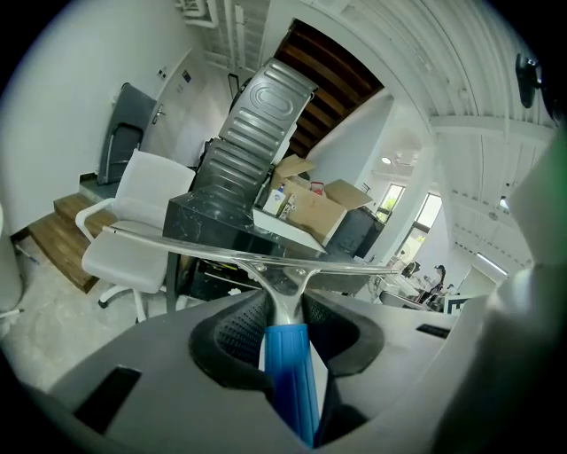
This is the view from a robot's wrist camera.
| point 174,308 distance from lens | 514mm |
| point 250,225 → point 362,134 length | 1937mm |
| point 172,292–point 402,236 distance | 2412mm |
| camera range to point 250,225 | 498mm |
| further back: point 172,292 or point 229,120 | Point 229,120 |
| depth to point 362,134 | 1426mm |
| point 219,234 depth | 417mm |
